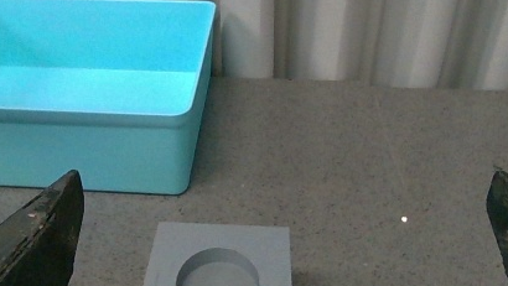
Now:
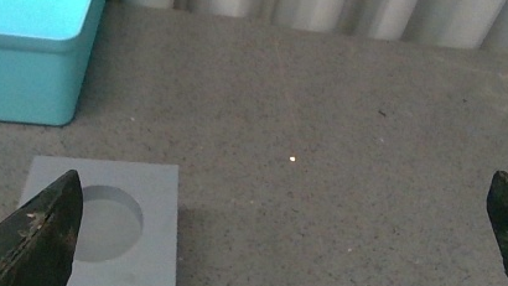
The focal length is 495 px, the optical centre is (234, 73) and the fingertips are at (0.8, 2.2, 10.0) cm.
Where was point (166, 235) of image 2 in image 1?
out of view
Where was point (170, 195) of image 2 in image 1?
[283, 256]
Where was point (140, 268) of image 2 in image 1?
out of view
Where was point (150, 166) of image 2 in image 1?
[262, 229]
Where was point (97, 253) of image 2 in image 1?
out of view
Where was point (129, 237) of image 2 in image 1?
out of view
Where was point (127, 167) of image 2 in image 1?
[240, 231]
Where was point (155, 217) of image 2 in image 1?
[270, 278]
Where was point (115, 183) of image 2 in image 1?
[231, 246]
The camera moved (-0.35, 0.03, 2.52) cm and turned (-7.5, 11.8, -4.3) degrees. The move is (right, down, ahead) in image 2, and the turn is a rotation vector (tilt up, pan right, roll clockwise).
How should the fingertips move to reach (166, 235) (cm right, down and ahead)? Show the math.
In image 1: out of view, so can't triangulate
Depth by eye ≈ 27.2 cm
Right of the camera = (x - centre x) × depth / focal length = (166 - 234) × 27.2 / 495 = -3.7 cm
Down from the camera = (y - centre y) × depth / focal length = (235 - 73) × 27.2 / 495 = 8.9 cm
Offset = (right, down, depth) - fingertips = (-3.7, 8.9, 27.2) - (0.8, 2.2, 10.0) = (-4.5, 6.7, 17.2) cm
Between the fingers? no
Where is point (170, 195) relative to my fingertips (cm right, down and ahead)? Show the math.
In image 1: (283, 256)
Lens distortion: small, but the point shifts too little to triangulate reliably
Depth by eye ≈ 29.4 cm
Right of the camera = (x - centre x) × depth / focal length = (170 - 234) × 29.4 / 495 = -3.8 cm
Down from the camera = (y - centre y) × depth / focal length = (195 - 73) × 29.4 / 495 = 7.2 cm
Offset = (right, down, depth) - fingertips = (-3.8, 7.2, 29.4) - (0.8, 2.2, 10.0) = (-4.6, 5.0, 19.4) cm
Between the fingers? no
